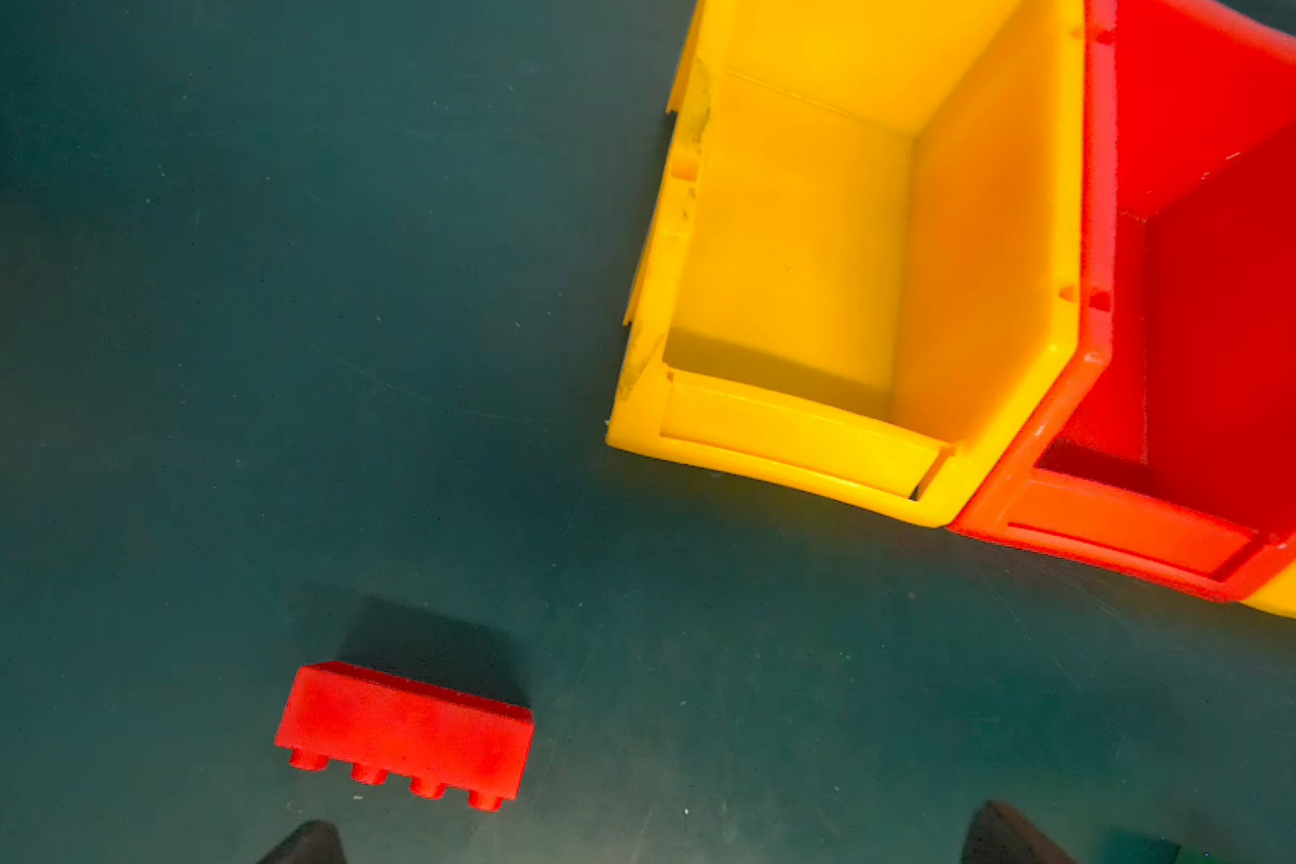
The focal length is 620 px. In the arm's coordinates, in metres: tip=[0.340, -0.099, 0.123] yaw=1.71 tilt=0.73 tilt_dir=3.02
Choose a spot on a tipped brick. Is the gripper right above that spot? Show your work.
Tipped brick: at (403, 731)
Spot straight below the gripper: (573, 702)
Gap right in the picture ~ -0.049 m
Gap up in the picture ~ -0.002 m
Picture right, in the arm's axes = (cos(yaw), sin(yaw)) = (cos(1.71), sin(1.71)) = (-0.139, 0.990)
Picture up, in the arm's axes = (-sin(yaw), cos(yaw)) = (-0.990, -0.139)
Move = gap right * picture right + gap up * picture up = -0.049 * (-0.139, 0.990) + (-0.002) * (-0.990, -0.139) = (0.009, -0.048) m
Goal = tip + move = (0.340, -0.099) + (0.009, -0.048) = (0.349, -0.147) m
Length of the move = sqrt(0.009**2 + (-0.048)**2) = 0.049 m
Lined up (within 0.02 m)? 0.049 >= 0.02, so no
